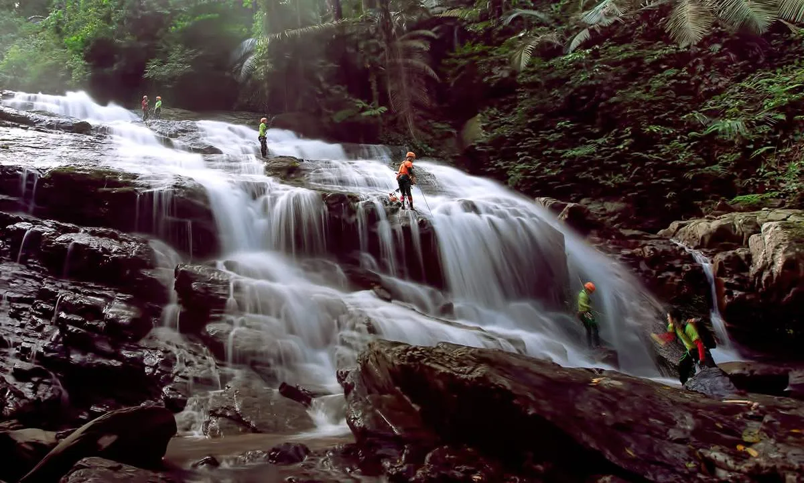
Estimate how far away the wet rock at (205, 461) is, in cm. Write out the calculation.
Edges: (190, 465), (220, 464)
Actual span ~ 25.2 cm
Apparent span = sqrt((220 - 190)**2 + (465 - 464)**2) = 30 px
Focal length ~ 480 px
Depth = focal length * actual span / apparent span = 480 * 25.2 / 30 = 403.2 cm
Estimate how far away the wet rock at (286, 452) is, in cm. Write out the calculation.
Edges: (267, 458), (310, 450)
Actual span ~ 38.6 cm
Apparent span = sqrt((310 - 267)**2 + (458 - 450)**2) = 44 px
Depth = focal length * actual span / apparent span = 480 * 38.6 / 44 = 421.1 cm
